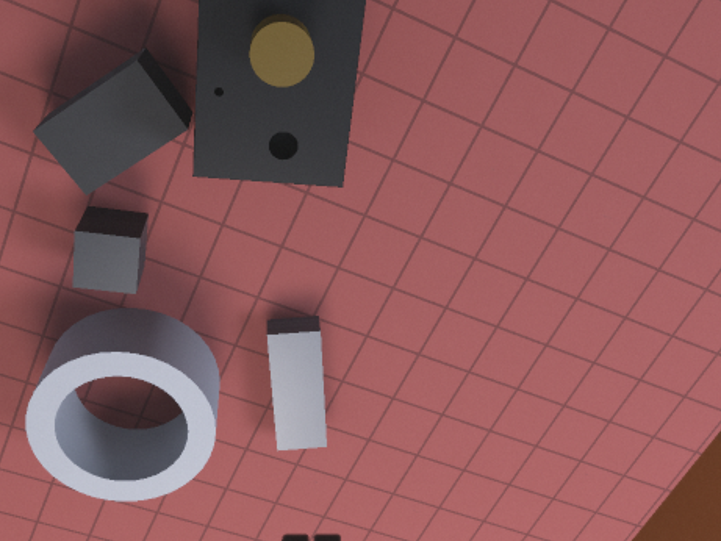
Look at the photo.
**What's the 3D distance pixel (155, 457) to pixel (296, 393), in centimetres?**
10

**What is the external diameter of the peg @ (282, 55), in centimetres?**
3

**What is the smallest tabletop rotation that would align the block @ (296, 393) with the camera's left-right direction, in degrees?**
89

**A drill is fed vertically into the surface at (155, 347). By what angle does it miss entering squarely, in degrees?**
90

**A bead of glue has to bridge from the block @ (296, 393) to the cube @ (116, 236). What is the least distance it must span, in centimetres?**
8

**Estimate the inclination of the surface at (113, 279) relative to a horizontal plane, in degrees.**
0

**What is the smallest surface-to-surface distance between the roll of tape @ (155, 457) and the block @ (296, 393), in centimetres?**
3

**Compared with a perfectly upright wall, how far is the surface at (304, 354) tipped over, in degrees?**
90

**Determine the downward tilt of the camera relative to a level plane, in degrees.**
62

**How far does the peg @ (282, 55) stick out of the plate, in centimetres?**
2

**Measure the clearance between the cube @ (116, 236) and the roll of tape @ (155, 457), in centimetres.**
3

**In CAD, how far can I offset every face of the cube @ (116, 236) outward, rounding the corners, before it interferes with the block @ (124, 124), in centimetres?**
2

